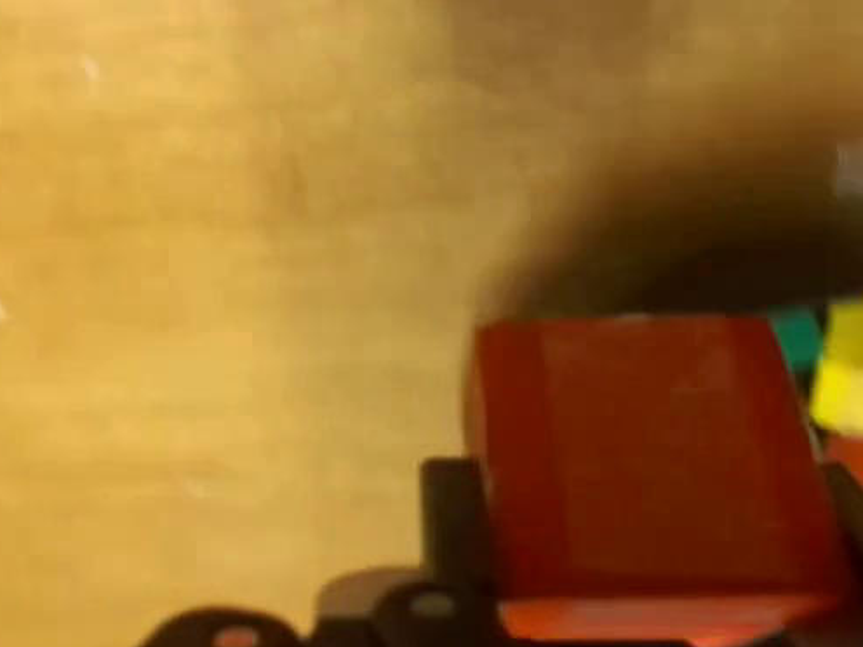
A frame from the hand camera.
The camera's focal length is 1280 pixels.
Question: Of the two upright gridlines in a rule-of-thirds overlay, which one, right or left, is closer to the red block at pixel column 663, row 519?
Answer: Right

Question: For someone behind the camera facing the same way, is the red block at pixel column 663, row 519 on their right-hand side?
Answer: Yes

